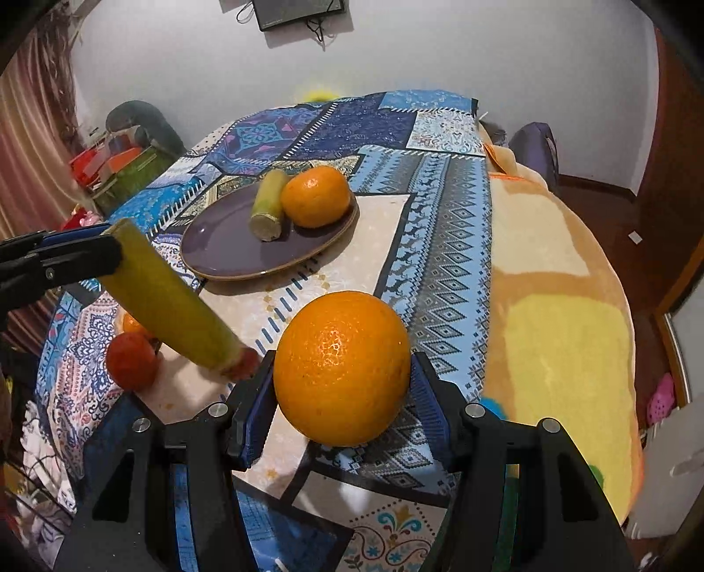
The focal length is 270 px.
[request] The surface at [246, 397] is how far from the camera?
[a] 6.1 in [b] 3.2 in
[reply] b
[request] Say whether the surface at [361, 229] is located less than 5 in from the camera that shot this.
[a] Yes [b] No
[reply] b
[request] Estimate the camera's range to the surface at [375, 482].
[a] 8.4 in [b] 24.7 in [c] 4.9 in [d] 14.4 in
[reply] c
